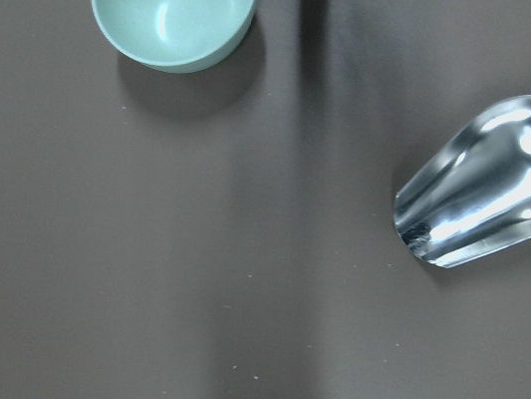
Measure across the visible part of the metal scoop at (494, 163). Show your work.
Actual size ≈ 9.8 cm
Endpoints: (476, 117), (524, 240)
Size in pixels = √((524 − 476)² + (240 − 117)²) = 132 px
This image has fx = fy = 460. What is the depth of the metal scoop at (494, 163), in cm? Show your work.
Depth = focal length × actual size / size in pixels = 460 × 9.8 / 132 = 34.2 cm
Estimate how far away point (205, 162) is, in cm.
40.4
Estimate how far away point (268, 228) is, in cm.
39.2
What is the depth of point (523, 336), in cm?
36.1
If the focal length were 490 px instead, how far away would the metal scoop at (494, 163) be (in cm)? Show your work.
Depth = focal length × actual size / size in pixels = 490 × 9.8 / 132 = 36.4 cm
